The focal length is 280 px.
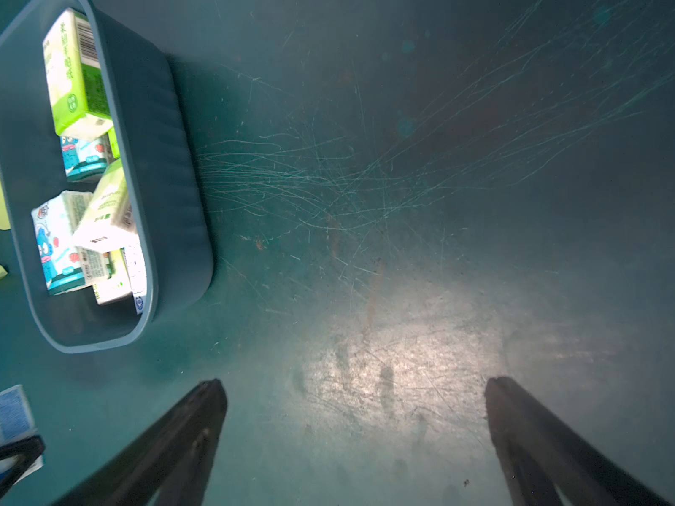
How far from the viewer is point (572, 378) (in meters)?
0.160

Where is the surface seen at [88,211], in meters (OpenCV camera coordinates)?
(-0.199, -0.032, 0.234)

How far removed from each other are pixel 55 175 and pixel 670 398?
0.491 meters

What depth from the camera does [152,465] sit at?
68 mm

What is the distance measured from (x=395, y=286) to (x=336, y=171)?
0.285 feet

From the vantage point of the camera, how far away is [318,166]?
208 mm

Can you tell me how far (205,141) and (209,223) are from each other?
6.6 cm

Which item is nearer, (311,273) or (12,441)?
(311,273)

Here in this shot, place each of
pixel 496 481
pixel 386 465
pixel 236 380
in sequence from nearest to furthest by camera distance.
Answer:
pixel 496 481 < pixel 386 465 < pixel 236 380

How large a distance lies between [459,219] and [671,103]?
0.110m

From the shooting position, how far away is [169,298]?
0.709ft

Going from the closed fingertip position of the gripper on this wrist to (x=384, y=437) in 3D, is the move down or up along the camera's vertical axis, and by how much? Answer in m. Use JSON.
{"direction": "down", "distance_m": 0.078}

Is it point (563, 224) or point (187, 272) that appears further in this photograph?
point (187, 272)

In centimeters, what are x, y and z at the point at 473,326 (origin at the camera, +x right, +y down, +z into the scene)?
(8.7, 4.3, 17.8)

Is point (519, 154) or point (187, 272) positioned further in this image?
point (187, 272)

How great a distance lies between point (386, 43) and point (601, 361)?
8.60 inches

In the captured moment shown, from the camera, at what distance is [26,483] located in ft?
1.445

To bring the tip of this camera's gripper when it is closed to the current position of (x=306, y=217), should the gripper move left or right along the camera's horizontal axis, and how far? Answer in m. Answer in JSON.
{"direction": "left", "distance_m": 0.028}

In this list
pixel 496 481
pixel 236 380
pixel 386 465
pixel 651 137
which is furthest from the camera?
pixel 236 380

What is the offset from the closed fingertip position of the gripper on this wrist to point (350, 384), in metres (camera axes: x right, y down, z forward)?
(0.006, 0.045, 0.119)

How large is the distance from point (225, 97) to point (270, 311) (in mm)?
169

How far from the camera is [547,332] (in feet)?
0.534

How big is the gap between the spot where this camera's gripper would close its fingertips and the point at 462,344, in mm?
115

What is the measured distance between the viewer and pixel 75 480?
1.262 feet

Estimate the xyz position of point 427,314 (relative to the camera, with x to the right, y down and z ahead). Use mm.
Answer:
(60, 38, 189)

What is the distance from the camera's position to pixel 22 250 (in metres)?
0.261

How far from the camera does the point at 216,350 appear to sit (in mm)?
268
